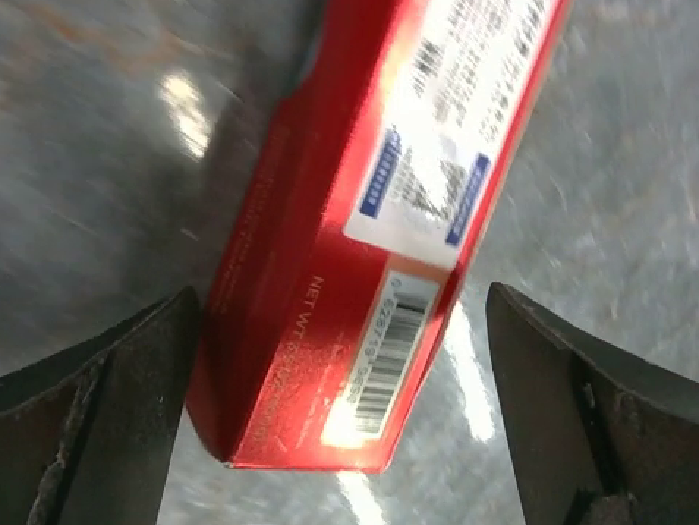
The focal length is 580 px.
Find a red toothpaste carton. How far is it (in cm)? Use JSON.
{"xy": [386, 160], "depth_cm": 12.7}
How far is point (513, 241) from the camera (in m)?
0.217
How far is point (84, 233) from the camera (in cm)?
13.5
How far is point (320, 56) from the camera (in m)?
0.140
